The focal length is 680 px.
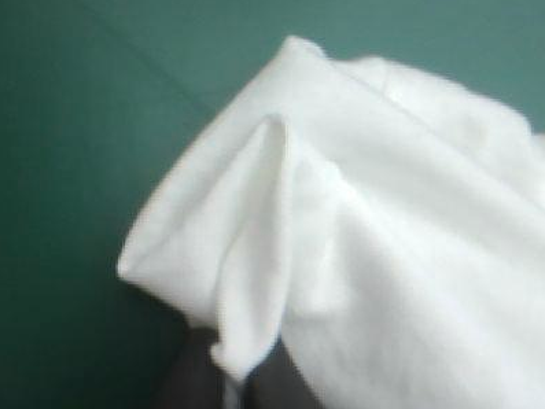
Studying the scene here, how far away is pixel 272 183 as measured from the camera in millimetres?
123

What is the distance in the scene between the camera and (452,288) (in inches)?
4.97

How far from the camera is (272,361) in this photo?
103 millimetres

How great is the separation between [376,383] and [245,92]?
5.8 cm

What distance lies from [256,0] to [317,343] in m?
0.07

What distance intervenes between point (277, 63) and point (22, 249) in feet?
0.19

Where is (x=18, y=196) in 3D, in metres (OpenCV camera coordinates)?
(-0.046, -0.001, 0.121)

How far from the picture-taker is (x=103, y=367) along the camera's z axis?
120 mm

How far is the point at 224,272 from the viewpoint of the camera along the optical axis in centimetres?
11.9

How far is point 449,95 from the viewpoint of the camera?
0.445 feet

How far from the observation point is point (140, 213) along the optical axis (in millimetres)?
123

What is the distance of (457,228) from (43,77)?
0.271ft

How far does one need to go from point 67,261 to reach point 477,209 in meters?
0.08

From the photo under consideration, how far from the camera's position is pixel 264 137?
0.411 feet

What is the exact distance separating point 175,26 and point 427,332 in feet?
0.24

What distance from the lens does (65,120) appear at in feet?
0.41

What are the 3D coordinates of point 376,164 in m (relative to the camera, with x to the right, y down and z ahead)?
(0.020, -0.008, 0.130)

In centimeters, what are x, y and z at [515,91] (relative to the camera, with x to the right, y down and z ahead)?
(4.8, -2.2, 13.7)
